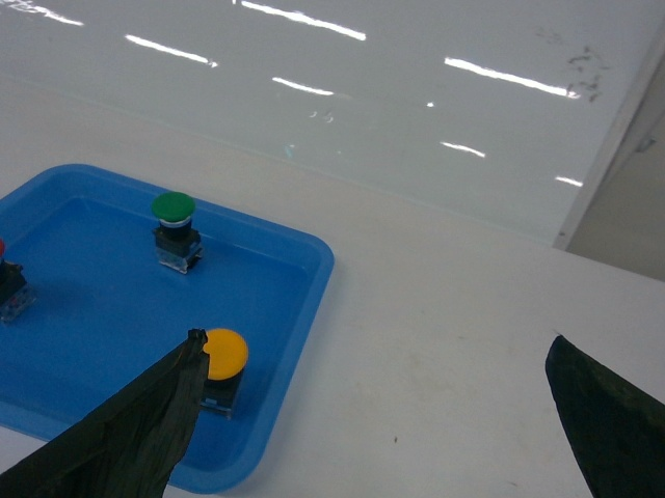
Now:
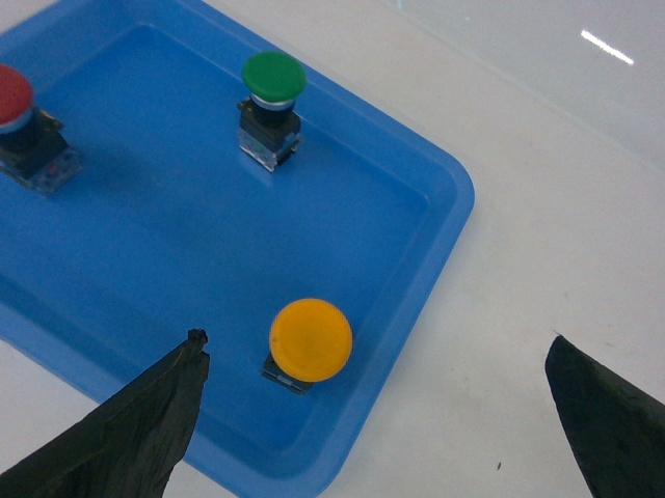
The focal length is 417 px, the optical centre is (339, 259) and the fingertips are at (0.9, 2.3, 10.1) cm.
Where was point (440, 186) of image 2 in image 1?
[309, 257]
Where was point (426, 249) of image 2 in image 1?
[304, 298]
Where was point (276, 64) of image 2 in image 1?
[174, 199]
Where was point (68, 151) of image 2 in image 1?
[26, 287]
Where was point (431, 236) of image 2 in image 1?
[307, 289]
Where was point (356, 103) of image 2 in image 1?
[241, 216]
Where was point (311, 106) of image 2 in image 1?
[209, 226]
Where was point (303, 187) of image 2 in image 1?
[211, 279]
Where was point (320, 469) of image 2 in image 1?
[248, 454]
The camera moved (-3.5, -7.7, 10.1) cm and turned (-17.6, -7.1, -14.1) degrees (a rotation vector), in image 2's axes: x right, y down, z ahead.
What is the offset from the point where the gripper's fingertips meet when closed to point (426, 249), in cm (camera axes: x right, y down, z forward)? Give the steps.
Same point in image 1: (304, 298)
Lens distortion: small
Without the rotation = (304, 298) rotated by (17.6, 7.1, 14.1) degrees = (363, 166)
Parallax in y = 166 - 249 = -83 px
Pixels from centre = 166 - 259 = -93 px
Depth = (focal length * move down - pixels from centre * move ahead) / parallax = (417 * (-7.7) - (-93) * 10.1) / (-83) = (-3210.9 - (-939.3)) / (-83) = -2271.6 / (-83) = 27.4 cm
Right of the camera = (x - centre x) * depth / focal length = (426 - 339) * 27.4 / 417 = 5.7 cm
Down from the camera = (y - centre y) * depth / focal length = (249 - 259) * 27.4 / 417 = -0.7 cm
Offset = (right, down, depth) - fingertips = (5.7, -0.7, 27.4) - (0.9, 2.3, 10.1) = (4.8, -3.0, 17.3) cm
Is that point where the fingertips would close? no
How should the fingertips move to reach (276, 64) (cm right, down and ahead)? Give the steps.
Same point in image 1: (174, 199)
Lens distortion: small
Without the rotation = (174, 199) rotated by (17.6, 7.1, 14.1) degrees = (253, 27)
Parallax in y = 27 - 64 = -37 px
Pixels from centre = 27 - 259 = -232 px
Depth = (focal length * move down - pixels from centre * move ahead) / parallax = (417 * (-7.7) - (-232) * 10.1) / (-37) = (-3210.9 - (-2343.2)) / (-37) = -867.7 / (-37) = 23.5 cm
Right of the camera ≈ -3.5 cm
Down from the camera ≈ -11.2 cm
Offset = (right, down, depth) - fingertips = (-3.5, -11.2, 23.5) - (0.9, 2.3, 10.1) = (-4.4, -13.5, 13.4) cm
Is that point where the fingertips would close? no
